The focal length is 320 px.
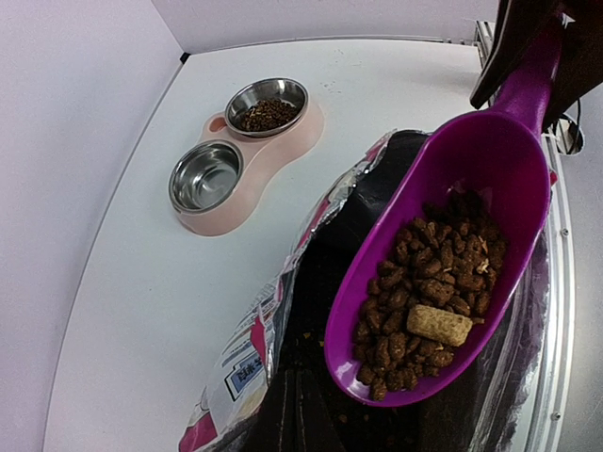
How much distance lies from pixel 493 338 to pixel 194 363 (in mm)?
406

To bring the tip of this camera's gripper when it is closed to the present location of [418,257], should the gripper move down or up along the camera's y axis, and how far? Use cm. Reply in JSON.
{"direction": "up", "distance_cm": 3.9}

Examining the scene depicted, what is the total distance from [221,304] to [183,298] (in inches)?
2.74

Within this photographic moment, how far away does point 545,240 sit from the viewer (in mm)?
130

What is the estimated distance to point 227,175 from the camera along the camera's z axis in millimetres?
514

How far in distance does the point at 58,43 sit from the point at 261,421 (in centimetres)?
69.5

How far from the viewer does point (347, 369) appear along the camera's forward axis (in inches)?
4.15

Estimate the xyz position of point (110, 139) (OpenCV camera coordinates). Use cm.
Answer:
(-39.8, -17.7, 60.7)

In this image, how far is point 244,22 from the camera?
2.170 ft

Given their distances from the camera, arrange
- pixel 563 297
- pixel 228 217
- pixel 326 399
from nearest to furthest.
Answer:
1. pixel 326 399
2. pixel 563 297
3. pixel 228 217

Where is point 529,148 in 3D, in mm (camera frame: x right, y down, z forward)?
(94, -29, 101)

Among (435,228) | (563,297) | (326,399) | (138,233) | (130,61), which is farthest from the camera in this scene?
(130,61)

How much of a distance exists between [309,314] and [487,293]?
20.6 cm

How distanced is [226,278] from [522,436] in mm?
459

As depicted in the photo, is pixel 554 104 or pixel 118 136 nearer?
pixel 554 104

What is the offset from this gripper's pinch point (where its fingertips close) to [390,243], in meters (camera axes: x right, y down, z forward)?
(0.038, -0.044, 0.026)

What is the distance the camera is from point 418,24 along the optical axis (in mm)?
559

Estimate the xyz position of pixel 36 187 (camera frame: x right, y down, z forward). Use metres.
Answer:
(-0.469, -0.060, 0.453)

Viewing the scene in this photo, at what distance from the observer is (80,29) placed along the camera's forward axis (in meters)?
0.471

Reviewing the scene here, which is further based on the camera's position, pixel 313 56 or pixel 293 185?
pixel 313 56

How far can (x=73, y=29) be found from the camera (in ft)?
1.490

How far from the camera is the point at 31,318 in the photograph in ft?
1.466

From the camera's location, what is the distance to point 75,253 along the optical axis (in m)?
0.548

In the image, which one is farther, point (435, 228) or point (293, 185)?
point (293, 185)

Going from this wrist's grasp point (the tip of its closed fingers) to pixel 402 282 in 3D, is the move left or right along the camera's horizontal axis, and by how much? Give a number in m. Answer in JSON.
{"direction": "right", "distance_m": 0.041}

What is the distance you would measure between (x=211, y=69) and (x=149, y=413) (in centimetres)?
72.7

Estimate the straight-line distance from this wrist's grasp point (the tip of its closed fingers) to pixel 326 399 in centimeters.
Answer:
20.4
